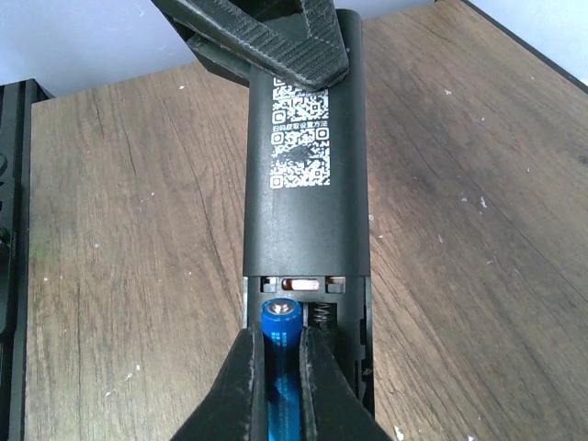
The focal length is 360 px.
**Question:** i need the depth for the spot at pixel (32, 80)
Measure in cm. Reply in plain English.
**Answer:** The spot at pixel (32, 80) sits about 53.8 cm away.

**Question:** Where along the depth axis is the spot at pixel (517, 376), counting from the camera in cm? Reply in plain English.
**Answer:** That's 28.7 cm.

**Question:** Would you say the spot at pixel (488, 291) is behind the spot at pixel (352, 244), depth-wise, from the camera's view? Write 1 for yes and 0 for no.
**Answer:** 1

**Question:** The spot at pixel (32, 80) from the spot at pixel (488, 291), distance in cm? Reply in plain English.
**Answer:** My estimate is 67.3 cm.

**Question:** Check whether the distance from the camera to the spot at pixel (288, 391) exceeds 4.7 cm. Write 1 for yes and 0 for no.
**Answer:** 1

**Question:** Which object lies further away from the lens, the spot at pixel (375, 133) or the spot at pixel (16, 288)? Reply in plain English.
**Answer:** The spot at pixel (375, 133) is deeper.

